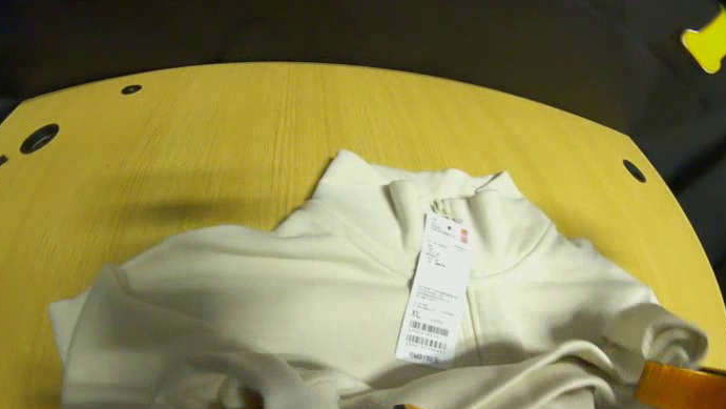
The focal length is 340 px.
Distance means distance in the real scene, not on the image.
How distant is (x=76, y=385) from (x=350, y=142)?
0.304 meters

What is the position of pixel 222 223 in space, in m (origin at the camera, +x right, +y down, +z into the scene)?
(-0.101, 0.013, 0.228)

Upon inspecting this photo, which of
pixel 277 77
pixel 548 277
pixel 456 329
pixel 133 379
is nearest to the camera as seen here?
pixel 133 379

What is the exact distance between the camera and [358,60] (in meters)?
0.424

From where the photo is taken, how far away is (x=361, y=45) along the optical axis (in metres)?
0.396

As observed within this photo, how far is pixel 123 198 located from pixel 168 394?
7.42 inches

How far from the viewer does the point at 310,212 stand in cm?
22.8

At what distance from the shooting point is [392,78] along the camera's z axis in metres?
0.418

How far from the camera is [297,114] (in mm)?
326

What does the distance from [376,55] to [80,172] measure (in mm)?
381

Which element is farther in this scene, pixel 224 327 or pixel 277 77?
pixel 277 77

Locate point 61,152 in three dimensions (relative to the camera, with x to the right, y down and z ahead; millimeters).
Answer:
(-311, -86, 247)

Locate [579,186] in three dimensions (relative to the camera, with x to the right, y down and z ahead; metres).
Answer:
(0.271, -0.040, 0.362)

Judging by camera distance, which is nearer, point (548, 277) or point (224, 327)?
point (224, 327)

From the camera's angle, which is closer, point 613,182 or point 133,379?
point 133,379

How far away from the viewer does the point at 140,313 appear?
14.1 cm

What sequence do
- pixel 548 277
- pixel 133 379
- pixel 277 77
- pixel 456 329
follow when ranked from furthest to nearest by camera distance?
pixel 277 77 → pixel 548 277 → pixel 456 329 → pixel 133 379

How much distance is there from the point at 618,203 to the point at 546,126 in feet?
0.526

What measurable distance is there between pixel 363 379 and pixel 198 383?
0.091 metres

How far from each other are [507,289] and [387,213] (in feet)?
0.364

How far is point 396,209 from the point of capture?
0.813 feet

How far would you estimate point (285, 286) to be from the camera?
19.0 centimetres

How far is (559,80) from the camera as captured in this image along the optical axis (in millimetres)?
436
